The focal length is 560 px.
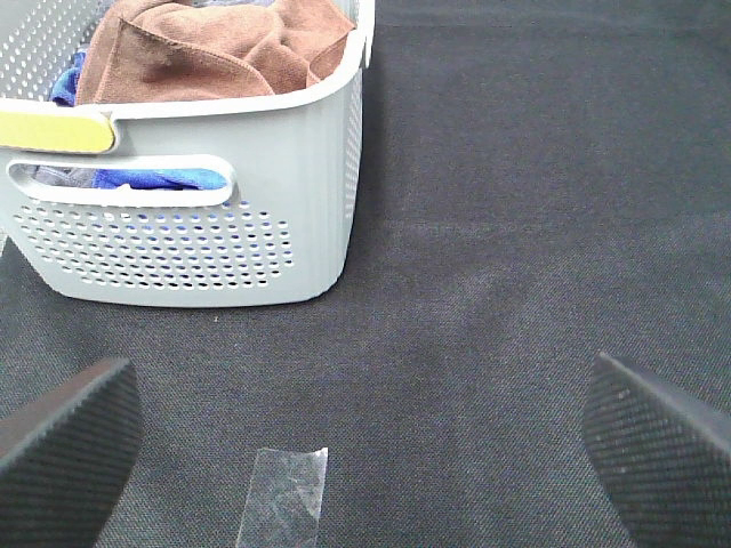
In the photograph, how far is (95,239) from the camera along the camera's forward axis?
1.169 feet

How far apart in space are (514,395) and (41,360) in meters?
0.33

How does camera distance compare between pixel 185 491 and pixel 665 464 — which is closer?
pixel 665 464

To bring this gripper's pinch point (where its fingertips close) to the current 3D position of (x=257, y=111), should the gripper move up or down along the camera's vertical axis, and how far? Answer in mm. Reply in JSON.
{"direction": "up", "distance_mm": 99}

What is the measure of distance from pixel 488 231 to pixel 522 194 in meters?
0.06

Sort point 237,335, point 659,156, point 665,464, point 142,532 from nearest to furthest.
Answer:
point 665,464, point 142,532, point 237,335, point 659,156

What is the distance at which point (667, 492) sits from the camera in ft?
0.31

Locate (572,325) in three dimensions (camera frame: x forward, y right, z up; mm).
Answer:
(415, 154, -56)

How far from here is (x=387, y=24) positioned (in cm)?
69.2

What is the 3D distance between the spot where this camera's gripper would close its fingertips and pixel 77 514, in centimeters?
5.6

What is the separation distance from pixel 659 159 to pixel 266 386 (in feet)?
1.36

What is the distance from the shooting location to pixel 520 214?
0.49 metres

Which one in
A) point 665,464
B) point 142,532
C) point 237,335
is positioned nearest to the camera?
point 665,464

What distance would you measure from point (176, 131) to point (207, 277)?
0.434 ft

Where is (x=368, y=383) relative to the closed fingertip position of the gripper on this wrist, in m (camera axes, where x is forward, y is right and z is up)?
(0.265, 0.004, -0.060)

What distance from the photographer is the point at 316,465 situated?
0.35 meters

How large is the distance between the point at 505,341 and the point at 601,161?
0.23 m

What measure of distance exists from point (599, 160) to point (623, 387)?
18.55 inches

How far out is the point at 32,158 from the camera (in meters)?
0.30

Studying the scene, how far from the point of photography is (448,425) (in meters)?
0.37

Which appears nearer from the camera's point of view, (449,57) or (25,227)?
(25,227)

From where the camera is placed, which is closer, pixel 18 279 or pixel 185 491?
pixel 185 491

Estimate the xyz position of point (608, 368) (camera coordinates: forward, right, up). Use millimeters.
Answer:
(112, 48, -24)

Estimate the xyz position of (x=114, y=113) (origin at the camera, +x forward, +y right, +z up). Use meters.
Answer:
(0.274, -0.120, 0.065)

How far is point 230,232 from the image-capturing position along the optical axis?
35.2 centimetres

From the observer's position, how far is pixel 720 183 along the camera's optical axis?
51.1 centimetres

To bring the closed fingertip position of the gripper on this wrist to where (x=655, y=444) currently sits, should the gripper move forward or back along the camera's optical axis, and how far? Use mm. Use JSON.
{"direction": "back", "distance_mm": 23}
